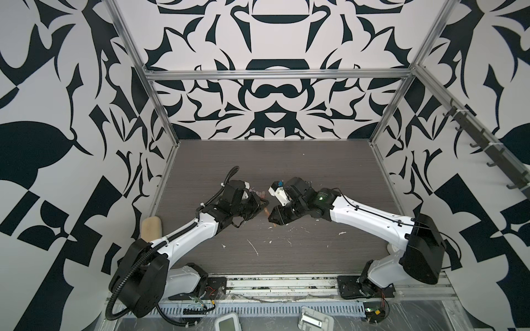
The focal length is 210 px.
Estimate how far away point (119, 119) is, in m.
0.81
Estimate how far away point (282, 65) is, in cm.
95.3
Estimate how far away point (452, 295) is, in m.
0.75
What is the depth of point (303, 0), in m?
0.75
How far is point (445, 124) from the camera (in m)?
0.79
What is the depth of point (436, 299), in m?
0.73
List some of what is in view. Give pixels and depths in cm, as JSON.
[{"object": "white handheld device", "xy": [230, 322], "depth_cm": 65.3}, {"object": "small electronics board", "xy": [374, 312], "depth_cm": 71.2}, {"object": "silver metal bracket", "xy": [310, 319], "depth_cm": 68.0}]
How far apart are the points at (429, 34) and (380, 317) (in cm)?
107.4
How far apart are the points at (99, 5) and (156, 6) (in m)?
0.18
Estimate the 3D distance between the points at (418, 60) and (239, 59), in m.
0.77
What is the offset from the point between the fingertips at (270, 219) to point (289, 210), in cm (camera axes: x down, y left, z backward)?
-5.7, -6.0, 10.1
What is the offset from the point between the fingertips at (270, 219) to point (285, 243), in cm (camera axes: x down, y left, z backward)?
12.4, -6.2, -8.7
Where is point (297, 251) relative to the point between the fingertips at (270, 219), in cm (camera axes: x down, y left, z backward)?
14.8, -11.1, -6.6
